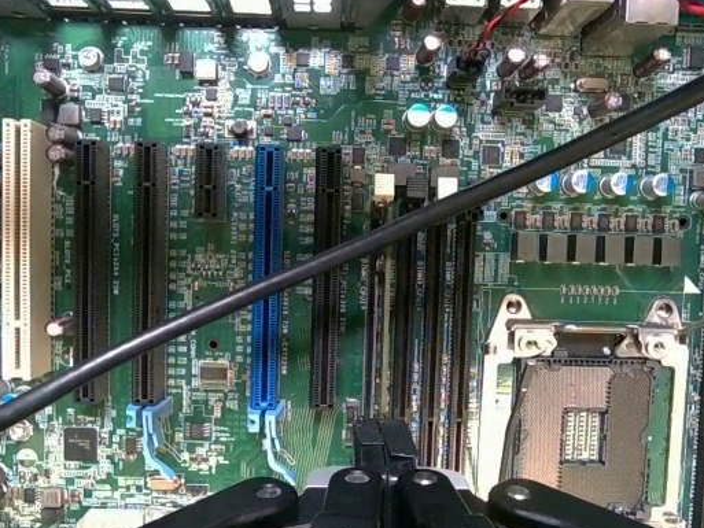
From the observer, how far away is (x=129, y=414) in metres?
0.177

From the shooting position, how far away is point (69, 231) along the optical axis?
0.618 feet

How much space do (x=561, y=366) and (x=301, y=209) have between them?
0.110m

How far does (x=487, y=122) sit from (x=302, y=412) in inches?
4.88

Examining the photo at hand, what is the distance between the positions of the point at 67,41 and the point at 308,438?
0.164m

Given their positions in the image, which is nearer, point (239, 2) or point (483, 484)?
point (239, 2)

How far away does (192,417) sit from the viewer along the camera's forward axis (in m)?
0.193

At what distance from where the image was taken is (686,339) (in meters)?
0.197

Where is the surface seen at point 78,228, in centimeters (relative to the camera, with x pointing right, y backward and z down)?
(-9.4, -18.3, -1.2)

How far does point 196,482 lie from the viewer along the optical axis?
193 mm

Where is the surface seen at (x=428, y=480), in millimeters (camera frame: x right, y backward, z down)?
(16, -110, 45)

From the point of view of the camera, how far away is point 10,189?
17.3 cm

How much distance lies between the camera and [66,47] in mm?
187

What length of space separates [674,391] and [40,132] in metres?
0.242

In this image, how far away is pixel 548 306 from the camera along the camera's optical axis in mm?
197

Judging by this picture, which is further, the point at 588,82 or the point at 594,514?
the point at 588,82
